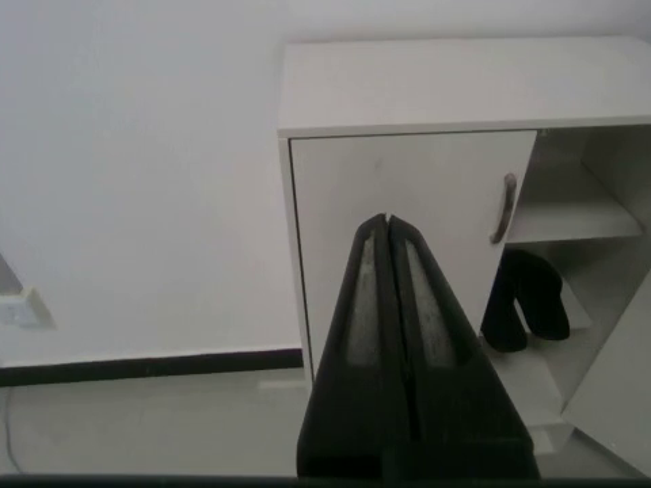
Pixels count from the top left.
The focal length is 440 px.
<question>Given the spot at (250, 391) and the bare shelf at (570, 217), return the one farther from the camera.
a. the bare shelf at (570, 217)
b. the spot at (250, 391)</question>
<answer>b.</answer>
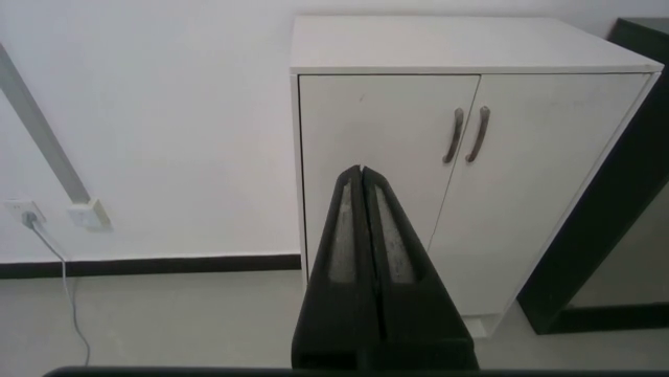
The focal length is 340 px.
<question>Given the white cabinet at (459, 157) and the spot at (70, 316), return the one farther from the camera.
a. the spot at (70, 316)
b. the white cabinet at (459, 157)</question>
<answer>a.</answer>
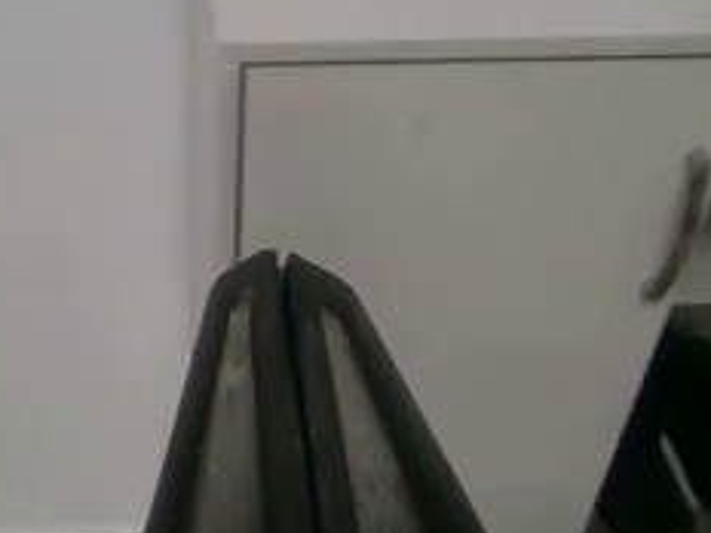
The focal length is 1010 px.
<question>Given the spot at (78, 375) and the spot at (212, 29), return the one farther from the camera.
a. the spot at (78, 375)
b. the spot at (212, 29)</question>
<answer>a.</answer>
